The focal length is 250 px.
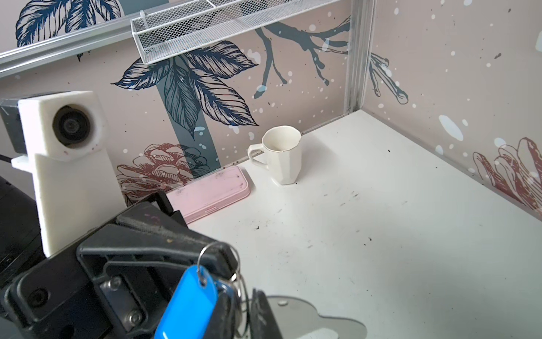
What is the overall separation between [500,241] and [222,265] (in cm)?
54.7

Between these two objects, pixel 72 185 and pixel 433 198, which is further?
pixel 433 198

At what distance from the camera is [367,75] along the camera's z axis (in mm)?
755

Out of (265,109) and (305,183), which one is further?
(265,109)

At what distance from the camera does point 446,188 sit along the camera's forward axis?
0.555 metres

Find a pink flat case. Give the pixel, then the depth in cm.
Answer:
[214, 191], 57.7 cm

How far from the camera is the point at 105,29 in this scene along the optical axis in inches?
16.15

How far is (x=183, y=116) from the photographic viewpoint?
0.604 m

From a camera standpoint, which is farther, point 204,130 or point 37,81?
point 204,130

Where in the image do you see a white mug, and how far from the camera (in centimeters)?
(283, 155), 52.5 centimeters

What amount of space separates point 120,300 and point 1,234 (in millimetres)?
104

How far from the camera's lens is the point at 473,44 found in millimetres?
509

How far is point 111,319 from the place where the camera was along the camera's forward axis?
0.128 meters

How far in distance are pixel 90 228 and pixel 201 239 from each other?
7.8 cm

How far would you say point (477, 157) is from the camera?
1.918 ft

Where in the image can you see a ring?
(244, 313)

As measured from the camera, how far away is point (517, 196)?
54.5 cm

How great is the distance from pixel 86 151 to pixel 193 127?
52.0cm

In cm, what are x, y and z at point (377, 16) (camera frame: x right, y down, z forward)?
(26.2, -36.0, 65.4)

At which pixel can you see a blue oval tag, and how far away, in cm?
(185, 323), 9.1 cm

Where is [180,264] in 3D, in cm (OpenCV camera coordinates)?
(-4.1, 4.0, 11.0)
